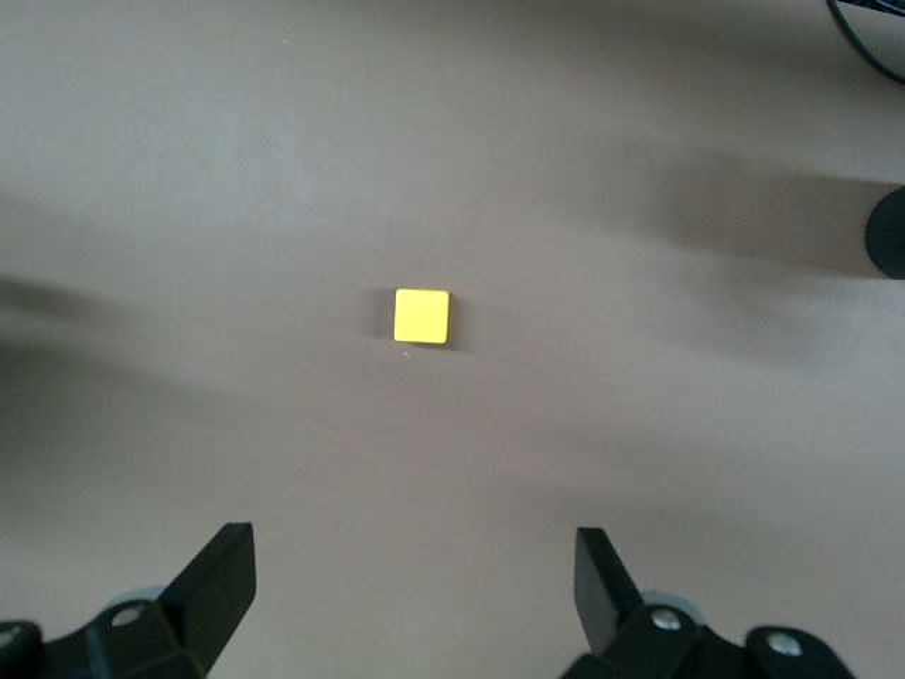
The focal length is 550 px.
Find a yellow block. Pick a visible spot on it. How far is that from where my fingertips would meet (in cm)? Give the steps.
Where the fingertips would meet: pixel (420, 541), depth ≈ 16.4 cm
Yellow block: pixel (422, 310), depth ≈ 52.0 cm
Forward = object depth − fingertip depth = 52.0 − 16.4 = 35.6 cm
Right of the fingertips ≈ -2.1 cm
Down from the fingertips ≈ -8.9 cm
Total distance = √(forward² + right² + down²) = √(35.6² + (-2.1)² + (-8.9)²) = 36.8 cm
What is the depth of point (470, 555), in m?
0.597
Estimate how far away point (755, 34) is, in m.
0.531
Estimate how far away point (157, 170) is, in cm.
55.4
